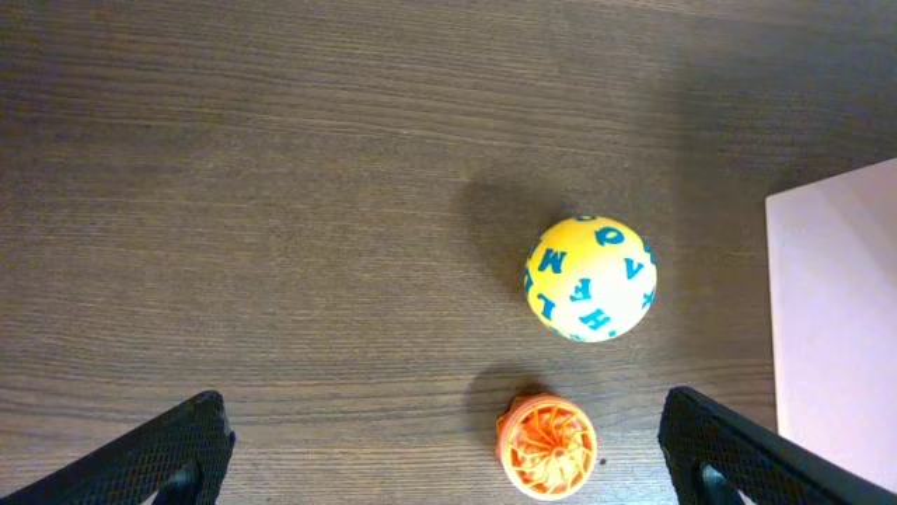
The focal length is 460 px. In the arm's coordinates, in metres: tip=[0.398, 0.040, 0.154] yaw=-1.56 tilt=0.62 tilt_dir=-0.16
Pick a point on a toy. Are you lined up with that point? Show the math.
Toy: pixel (547, 446)
Going straight down, the gripper lands at: (413, 357)
Error right in the picture ≈ 0.070 m
Error up in the picture ≈ -0.044 m
Picture right, in the arm's axes = (cos(yaw), sin(yaw)) = (cos(-1.56), sin(-1.56)) = (0.011, -1.000)
Picture up, in the arm's axes = (-sin(yaw), cos(yaw)) = (1.000, 0.011)
Move = error right · picture right + error up · picture up = 0.070 · (0.011, -1.000) + (-0.044) · (1.000, 0.011) = (-0.043, -0.070) m
New position = tip + move = (0.398, 0.040) + (-0.043, -0.070) = (0.355, -0.030) m
Length of the move = √((-0.043)² + (-0.070)²) = 0.082 m
Lined up (within 0.02 m)? 0.082 ≥ 0.02, so no
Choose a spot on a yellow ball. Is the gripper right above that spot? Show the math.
Yellow ball: pixel (590, 274)
Going straight down, the gripper lands at: (413, 357)
Error right in the picture ≈ 0.078 m
Error up in the picture ≈ 0.042 m
Picture right, in the arm's axes = (cos(yaw), sin(yaw)) = (cos(-1.56), sin(-1.56)) = (0.011, -1.000)
Picture up, in the arm's axes = (-sin(yaw), cos(yaw)) = (1.000, 0.011)
Move = error right · picture right + error up · picture up = 0.078 · (0.011, -1.000) + 0.042 · (1.000, 0.011) = (0.043, -0.078) m
New position = tip + move = (0.398, 0.040) + (0.043, -0.078) = (0.441, -0.038) m
Length of the move = √(0.043² + (-0.078)²) = 0.089 m
Lined up (within 0.02 m)? 0.089 ≥ 0.02, so no
